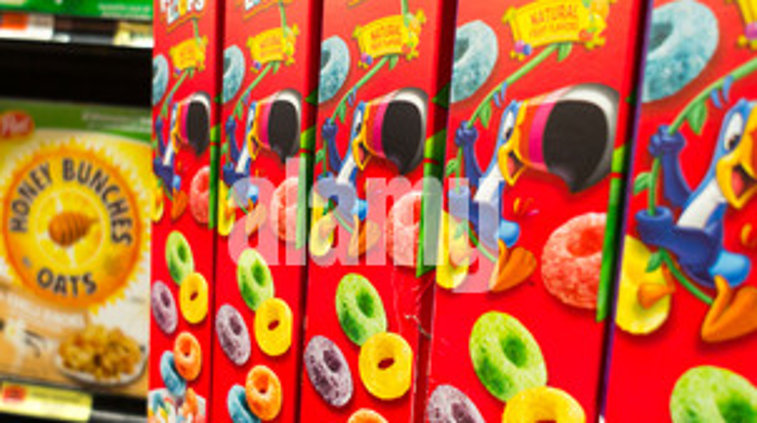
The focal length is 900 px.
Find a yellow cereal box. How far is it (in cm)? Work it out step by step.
Position in the image: (68, 244)
Endpoints: (63, 106), (71, 384)
Size in the image = √((71 - 63)² + (384 - 106)²) = 278 px
Physical size ≈ 25.1 cm
Distance from the camera = focal length × physical size / size in the image = 900 × 25.1 / 278 = 81.3 cm
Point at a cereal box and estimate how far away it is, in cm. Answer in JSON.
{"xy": [264, 211], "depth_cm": 44.3}
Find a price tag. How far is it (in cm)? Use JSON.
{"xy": [43, 401], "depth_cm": 82.7}
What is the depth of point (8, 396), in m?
0.83
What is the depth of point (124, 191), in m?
0.80
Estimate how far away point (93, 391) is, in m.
0.82
